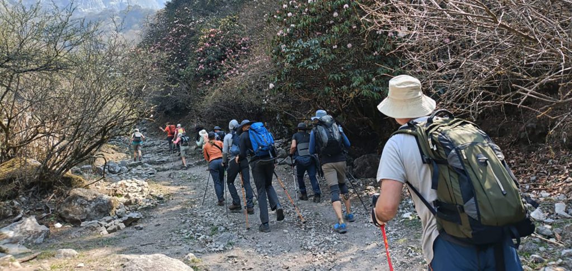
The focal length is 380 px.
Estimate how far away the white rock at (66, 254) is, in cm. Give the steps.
Endpoints: (55, 254), (79, 253)
Actual span: about 35.1 cm
Span in the image = sqrt((79 - 55)^2 + (254 - 253)^2) = 24 px
Depth = focal length * actual span / span in the image = 380 * 35.1 / 24 = 555.8 cm
